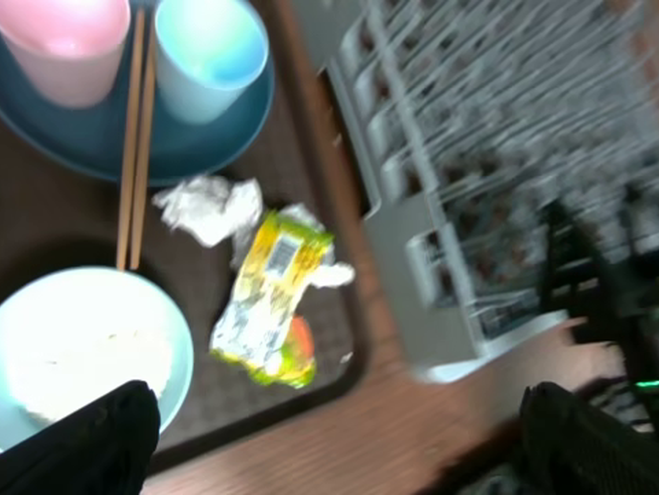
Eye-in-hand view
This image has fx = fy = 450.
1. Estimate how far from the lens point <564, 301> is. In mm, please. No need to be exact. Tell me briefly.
From the lens, point <564, 301> is about 300 mm away.
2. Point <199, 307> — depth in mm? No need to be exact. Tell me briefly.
The estimated depth of point <199, 307> from the camera is 350 mm.
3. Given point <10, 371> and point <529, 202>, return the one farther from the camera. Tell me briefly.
Measured from the camera, the farther of point <10, 371> and point <529, 202> is point <529, 202>.
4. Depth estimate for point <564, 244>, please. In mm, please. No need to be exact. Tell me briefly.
Looking through the camera, point <564, 244> is about 302 mm away.
